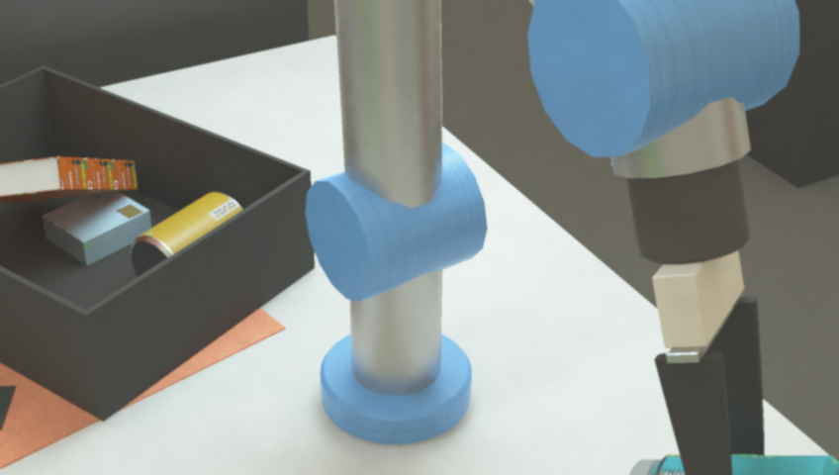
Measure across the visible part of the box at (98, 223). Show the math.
Physical size ≈ 9.7 cm
Opposite edges: (55, 245), (137, 204)
Size in pixels = sqrt((137 - 55)^2 + (245 - 204)^2) = 92 px
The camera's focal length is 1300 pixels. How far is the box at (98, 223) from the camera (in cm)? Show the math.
Depth = focal length * physical size / size in pixels = 1300 * 9.7 / 92 = 137.1 cm
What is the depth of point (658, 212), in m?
0.758
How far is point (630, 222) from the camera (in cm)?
260.7
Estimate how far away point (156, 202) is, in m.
1.479
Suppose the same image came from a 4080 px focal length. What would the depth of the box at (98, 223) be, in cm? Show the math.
Depth = focal length * physical size / size in pixels = 4080 * 9.7 / 92 = 430.2 cm
